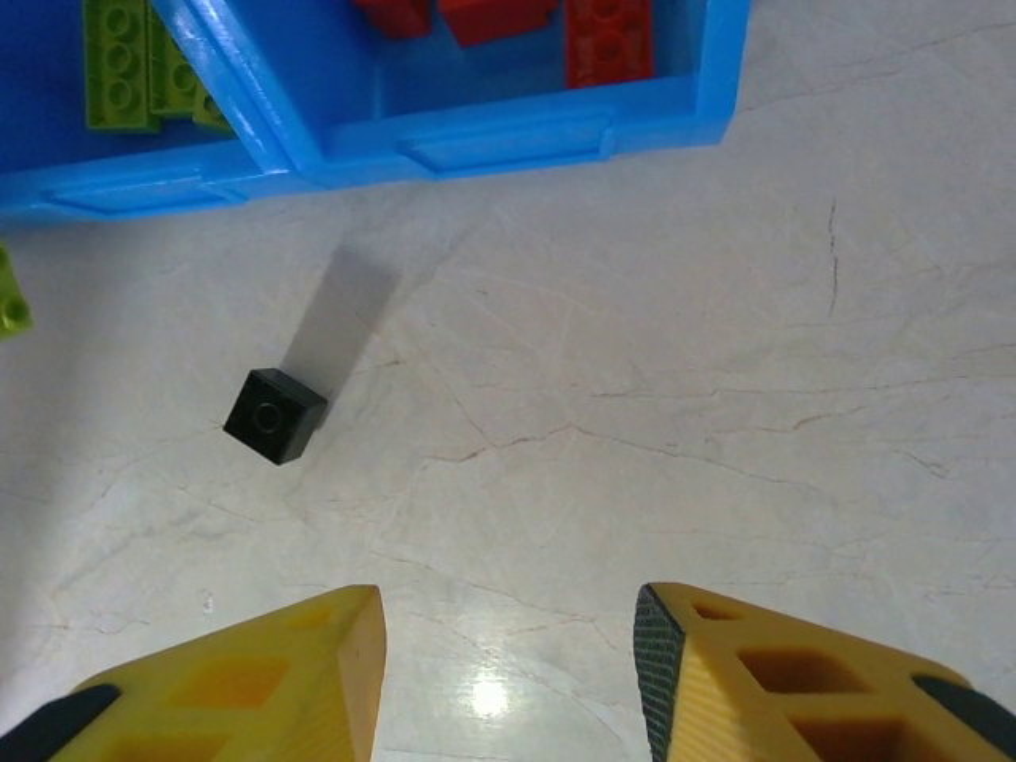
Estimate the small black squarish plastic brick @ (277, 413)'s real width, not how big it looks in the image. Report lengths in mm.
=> about 34 millimetres
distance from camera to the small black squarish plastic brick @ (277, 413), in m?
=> about 0.272 metres
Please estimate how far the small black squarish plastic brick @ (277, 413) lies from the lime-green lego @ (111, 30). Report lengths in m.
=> about 0.192 metres
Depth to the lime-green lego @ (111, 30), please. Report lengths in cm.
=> about 28.2 centimetres
